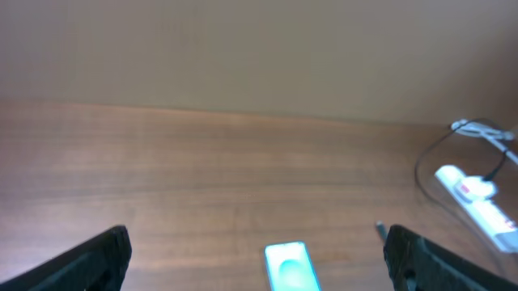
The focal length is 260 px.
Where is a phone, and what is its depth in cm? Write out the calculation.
Position in the image: (292, 275)
Opposite edges: (267, 271), (312, 265)
Size in the image = √((312 - 267)² + (271 - 265)²) = 45 px
True size ≈ 7.2 cm
Distance from the camera = focal length × true size / size in the image = 260 × 7.2 / 45 = 41.6 cm
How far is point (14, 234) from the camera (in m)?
0.367
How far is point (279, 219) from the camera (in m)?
0.466
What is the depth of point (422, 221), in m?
0.524
